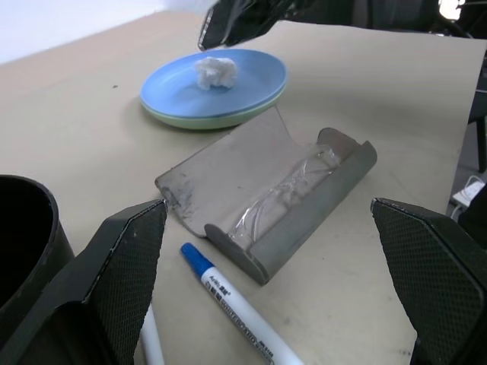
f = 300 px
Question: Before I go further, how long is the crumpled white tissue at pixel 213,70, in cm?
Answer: 5.3 centimeters.

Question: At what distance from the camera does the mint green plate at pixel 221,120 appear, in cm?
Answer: 33.2 centimeters.

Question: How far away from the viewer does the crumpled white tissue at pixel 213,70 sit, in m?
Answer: 0.393 meters.

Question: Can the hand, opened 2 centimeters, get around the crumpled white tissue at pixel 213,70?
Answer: No.

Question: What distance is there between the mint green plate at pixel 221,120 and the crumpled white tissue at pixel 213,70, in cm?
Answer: 10.1 centimeters.

